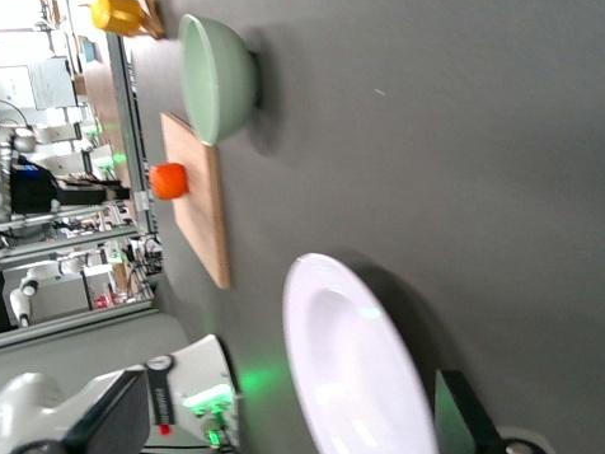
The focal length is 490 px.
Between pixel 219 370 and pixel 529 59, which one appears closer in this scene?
pixel 529 59

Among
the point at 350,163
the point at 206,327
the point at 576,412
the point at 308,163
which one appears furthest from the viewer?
the point at 206,327

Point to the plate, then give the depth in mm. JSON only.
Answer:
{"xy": [364, 402], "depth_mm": 413}

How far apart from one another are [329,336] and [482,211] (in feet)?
0.709

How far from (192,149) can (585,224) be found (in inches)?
26.22

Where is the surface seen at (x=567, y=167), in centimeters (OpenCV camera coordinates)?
(11.3, -2.6, 20.5)

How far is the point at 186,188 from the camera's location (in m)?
0.883

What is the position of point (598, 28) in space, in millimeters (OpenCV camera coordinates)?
(113, -76, 181)

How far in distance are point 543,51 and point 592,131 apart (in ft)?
0.135

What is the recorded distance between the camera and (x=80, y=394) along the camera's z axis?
0.878m

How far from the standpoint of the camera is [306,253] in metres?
0.491

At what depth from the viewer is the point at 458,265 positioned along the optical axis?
0.286 m

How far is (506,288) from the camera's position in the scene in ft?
0.836

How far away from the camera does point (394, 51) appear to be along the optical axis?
0.297m

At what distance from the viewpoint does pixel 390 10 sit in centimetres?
29.3

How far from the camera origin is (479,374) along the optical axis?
11.36 inches

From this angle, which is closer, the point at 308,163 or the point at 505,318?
the point at 505,318

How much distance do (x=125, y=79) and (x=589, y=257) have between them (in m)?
1.971
